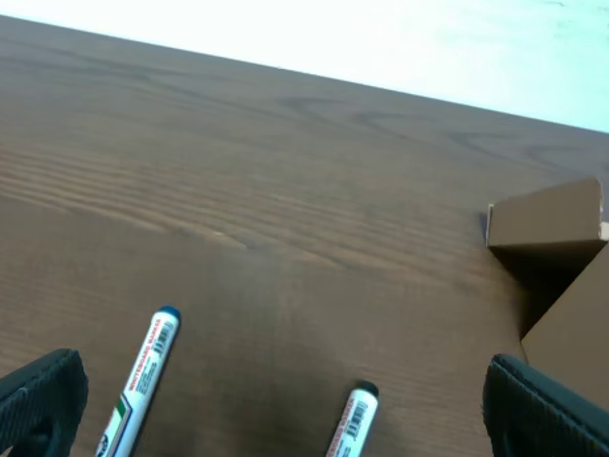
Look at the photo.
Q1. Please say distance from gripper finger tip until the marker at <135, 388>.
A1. That's about 153 millimeters.

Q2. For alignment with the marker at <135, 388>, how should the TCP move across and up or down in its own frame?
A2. You'd move 74 millimeters to the left and 100 millimeters down.

